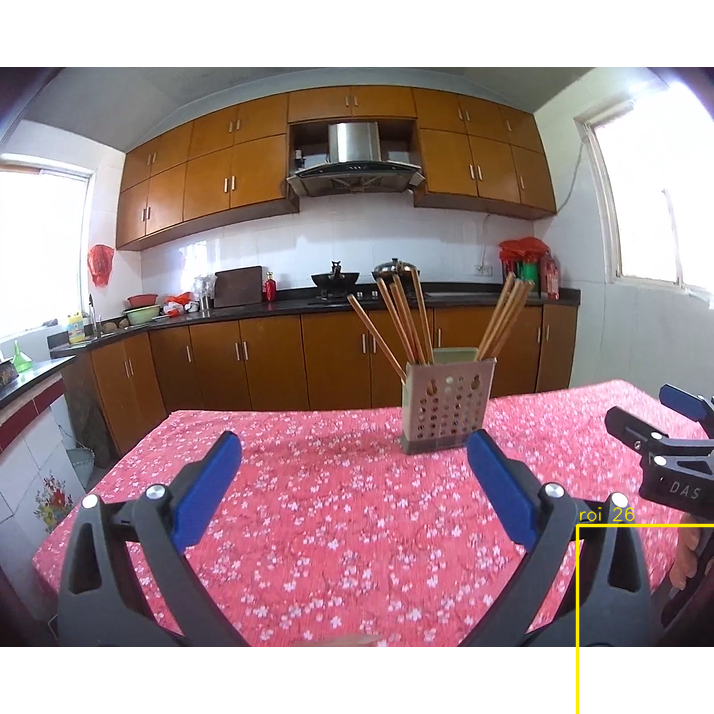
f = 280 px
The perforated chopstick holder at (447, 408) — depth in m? 0.37
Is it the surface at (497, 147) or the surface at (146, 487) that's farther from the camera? surface at (497, 147)
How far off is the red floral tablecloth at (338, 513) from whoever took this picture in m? 0.28
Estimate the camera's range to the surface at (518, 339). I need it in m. 1.53
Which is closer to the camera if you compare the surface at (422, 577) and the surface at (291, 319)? surface at (422, 577)
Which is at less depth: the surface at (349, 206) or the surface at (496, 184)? surface at (496, 184)
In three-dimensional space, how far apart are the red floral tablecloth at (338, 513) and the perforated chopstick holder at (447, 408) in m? 0.21
